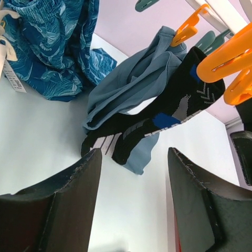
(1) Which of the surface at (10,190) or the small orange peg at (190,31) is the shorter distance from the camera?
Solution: the small orange peg at (190,31)
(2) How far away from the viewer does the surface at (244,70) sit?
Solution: 16.3 cm
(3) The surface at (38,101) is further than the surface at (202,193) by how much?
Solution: 36.6 cm
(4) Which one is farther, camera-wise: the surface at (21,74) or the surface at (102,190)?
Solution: the surface at (102,190)
